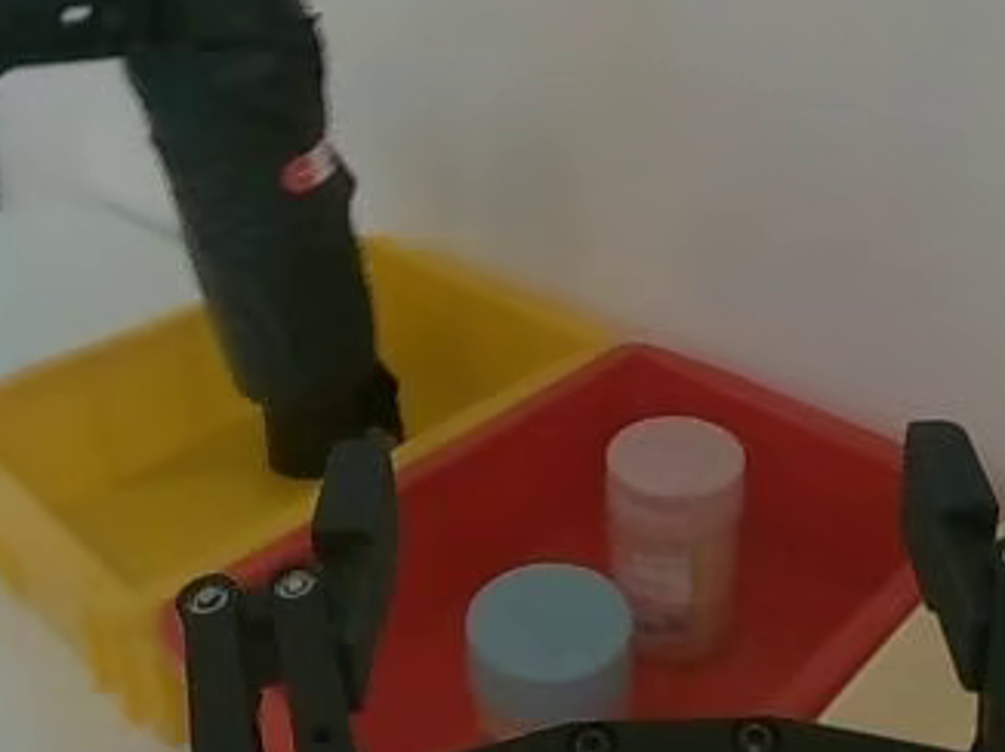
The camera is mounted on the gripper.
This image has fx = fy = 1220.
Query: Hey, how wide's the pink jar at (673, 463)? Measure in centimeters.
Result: 5cm
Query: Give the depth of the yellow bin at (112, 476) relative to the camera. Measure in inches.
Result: 22in
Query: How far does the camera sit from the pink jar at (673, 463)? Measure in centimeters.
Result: 44cm
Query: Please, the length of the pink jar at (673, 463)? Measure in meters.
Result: 0.09m
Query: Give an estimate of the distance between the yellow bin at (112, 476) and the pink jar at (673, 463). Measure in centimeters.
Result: 28cm
